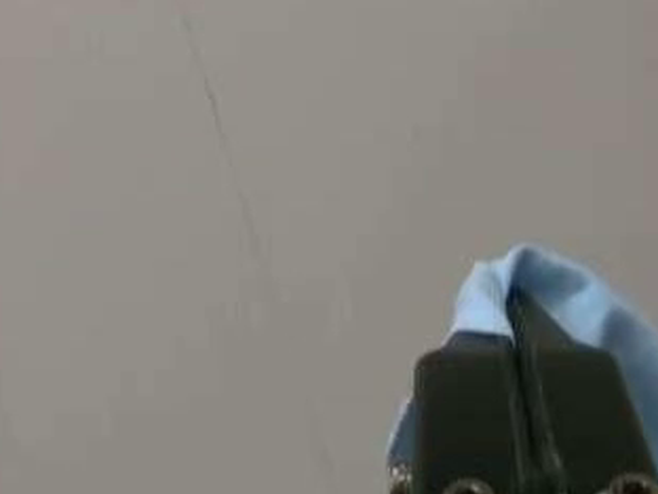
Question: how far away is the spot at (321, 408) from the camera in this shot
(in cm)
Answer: Around 58.4 cm

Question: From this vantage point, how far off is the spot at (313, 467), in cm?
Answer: Around 57.6 cm

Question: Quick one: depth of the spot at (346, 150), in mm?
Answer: Around 622 mm

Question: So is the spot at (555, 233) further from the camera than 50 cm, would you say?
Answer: Yes

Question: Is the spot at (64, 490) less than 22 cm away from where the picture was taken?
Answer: No

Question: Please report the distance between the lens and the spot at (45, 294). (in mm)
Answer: Around 547 mm

